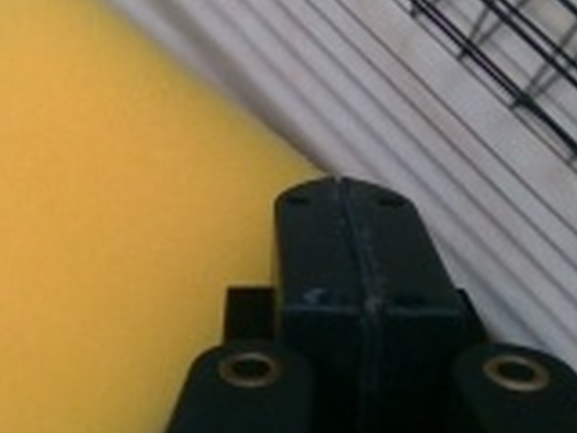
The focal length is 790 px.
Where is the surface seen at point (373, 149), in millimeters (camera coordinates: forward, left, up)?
(144, -15, 12)

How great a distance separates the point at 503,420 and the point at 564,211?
0.09m

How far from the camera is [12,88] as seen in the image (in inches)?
5.17

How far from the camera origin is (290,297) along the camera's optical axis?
0.08 metres

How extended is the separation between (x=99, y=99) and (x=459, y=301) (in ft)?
0.26

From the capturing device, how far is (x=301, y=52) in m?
0.15

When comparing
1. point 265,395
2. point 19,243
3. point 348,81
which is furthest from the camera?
point 348,81

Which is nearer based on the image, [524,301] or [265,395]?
[265,395]

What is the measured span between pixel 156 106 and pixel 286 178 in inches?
0.99

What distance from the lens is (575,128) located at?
0.15 meters

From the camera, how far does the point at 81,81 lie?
0.436 ft

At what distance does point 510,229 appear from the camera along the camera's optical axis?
0.460 feet

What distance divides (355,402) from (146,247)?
53mm

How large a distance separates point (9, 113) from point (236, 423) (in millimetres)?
85

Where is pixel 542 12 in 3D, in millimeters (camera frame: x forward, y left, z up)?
(152, -49, 39)

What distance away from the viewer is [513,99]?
147 mm

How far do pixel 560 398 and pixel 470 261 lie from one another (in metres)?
0.07

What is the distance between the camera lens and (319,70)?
14.7cm

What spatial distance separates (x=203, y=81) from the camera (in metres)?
0.15

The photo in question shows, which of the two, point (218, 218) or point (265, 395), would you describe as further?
point (218, 218)

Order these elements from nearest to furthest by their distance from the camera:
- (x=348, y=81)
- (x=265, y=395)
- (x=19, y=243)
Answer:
(x=265, y=395) → (x=19, y=243) → (x=348, y=81)

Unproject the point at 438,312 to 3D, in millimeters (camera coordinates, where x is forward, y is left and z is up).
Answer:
(76, -14, -9)

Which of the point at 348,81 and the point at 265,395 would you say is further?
the point at 348,81
